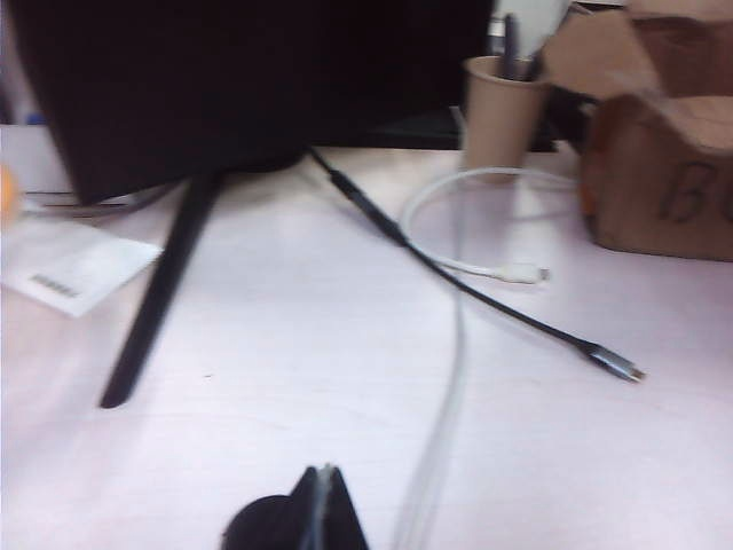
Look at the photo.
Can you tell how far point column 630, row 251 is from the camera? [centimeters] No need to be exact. 39cm from the camera.
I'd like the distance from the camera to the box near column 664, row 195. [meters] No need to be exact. It's 0.36m away.
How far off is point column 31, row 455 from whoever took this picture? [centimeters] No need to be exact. About 23cm from the camera.
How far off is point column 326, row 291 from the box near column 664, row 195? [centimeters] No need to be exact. Looks like 24cm.
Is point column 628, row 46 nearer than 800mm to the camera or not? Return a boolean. True
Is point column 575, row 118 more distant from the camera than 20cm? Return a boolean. True
